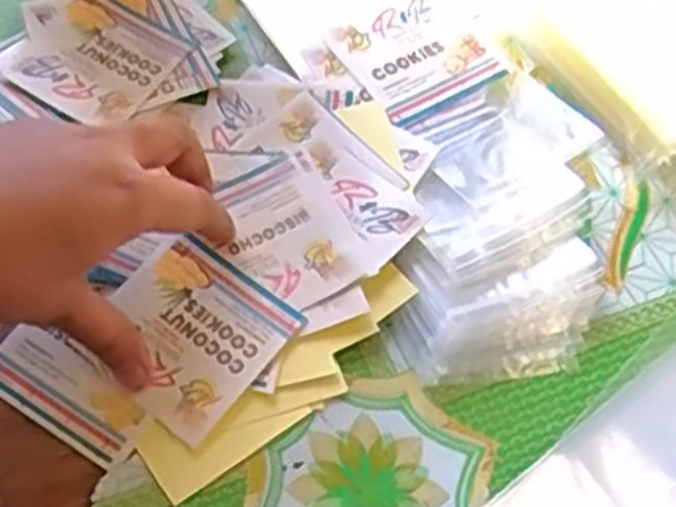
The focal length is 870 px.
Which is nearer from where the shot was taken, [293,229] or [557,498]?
[557,498]

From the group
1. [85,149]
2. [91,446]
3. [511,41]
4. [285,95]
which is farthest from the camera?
[511,41]

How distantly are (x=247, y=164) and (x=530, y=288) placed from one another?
0.137m

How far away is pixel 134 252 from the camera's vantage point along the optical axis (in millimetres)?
369

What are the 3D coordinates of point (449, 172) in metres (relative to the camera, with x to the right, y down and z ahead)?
(0.050, -0.037, 0.403)

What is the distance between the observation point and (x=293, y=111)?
1.369ft

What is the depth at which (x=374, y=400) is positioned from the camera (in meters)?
0.366

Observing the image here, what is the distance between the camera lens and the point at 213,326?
36.2cm

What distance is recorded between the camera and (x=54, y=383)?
342 millimetres

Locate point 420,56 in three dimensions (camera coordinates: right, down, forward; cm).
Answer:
(4.1, -9.9, 44.2)

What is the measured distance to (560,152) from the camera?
41.0 cm

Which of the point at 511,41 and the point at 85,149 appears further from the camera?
the point at 511,41

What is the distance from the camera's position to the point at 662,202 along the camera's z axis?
43.7cm

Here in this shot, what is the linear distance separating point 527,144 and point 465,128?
2.9cm

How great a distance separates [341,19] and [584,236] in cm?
16.1

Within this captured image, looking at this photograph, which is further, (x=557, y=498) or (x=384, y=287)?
(x=384, y=287)

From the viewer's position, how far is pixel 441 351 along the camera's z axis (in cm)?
37.3

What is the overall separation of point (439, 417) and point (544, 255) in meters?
0.087

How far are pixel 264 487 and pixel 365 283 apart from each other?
9.5cm

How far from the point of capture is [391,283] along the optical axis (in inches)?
14.96

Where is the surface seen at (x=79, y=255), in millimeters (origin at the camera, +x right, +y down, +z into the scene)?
(-88, 1, 293)

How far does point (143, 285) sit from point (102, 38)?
0.138 meters

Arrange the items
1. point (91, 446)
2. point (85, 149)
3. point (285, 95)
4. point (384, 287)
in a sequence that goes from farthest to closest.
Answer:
point (285, 95) → point (384, 287) → point (91, 446) → point (85, 149)
